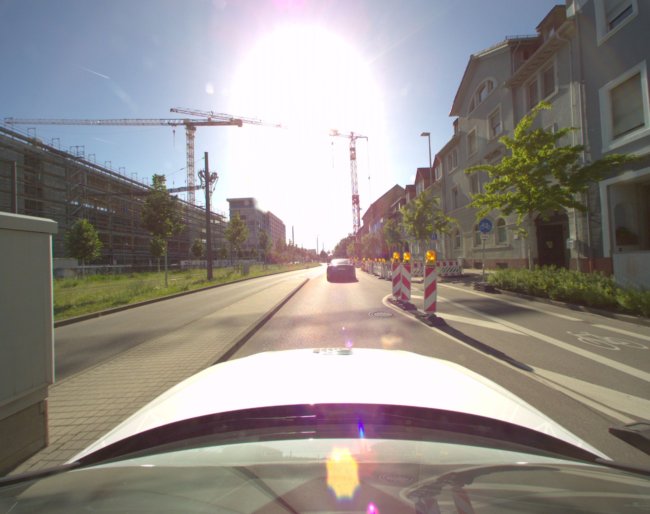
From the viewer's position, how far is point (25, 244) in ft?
5.88

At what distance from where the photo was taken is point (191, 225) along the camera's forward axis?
254 ft

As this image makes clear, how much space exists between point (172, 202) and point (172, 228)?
57.8 inches

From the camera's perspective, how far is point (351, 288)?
11.4 metres

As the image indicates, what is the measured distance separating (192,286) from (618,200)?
1954 centimetres

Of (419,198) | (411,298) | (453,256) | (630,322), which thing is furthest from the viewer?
(453,256)

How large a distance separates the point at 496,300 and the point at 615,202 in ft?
24.5

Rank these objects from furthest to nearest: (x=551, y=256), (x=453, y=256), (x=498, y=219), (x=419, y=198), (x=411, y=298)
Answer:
1. (x=453, y=256)
2. (x=419, y=198)
3. (x=498, y=219)
4. (x=551, y=256)
5. (x=411, y=298)

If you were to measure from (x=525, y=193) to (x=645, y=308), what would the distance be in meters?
4.54

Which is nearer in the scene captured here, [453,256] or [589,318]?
[589,318]

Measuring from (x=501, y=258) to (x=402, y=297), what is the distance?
41.9 feet

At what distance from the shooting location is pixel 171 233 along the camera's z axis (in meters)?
14.2

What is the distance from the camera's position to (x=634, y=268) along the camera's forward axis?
6.11m

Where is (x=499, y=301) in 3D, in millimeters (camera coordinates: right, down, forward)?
(5307, 1424, 7590)

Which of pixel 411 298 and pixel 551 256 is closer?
pixel 411 298

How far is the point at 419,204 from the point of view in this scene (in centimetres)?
1990

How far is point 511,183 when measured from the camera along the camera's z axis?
29.4 feet

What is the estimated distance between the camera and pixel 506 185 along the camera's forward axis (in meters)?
9.08

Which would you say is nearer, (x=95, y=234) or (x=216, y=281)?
(x=216, y=281)

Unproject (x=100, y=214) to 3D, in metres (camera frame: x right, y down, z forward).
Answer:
(-44.34, -7.87, 47.01)

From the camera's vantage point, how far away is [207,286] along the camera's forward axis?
13.3m

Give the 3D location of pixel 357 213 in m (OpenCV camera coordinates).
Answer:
(5.60, -8.30, 48.54)

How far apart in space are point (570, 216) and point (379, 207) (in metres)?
51.6
